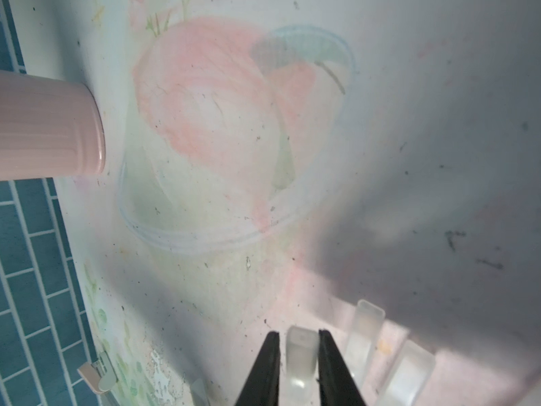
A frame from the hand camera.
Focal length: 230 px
Query: Pixel (x=431, y=44) is how far from the camera, in cm?
Result: 7.0
Query: Compute the depth of the whitish cap seen at (x=301, y=354) in camera coordinates. (Unit: cm)
Result: 8.4
Query: From where this photo was taken, how far away is pixel (x=63, y=242), in cm?
Result: 51.6
Query: What's the distance from my viewpoint to pixel (x=123, y=30), in cm?
Result: 19.0
Query: Next: pixel (x=437, y=338) or pixel (x=229, y=254), which is closer to the camera?
Result: pixel (x=437, y=338)
Query: Camera-to-pixel (x=468, y=85) range, in cm?
Result: 6.6
Query: Distance of pixel (x=146, y=171) from the lens, in cm?
Result: 21.1
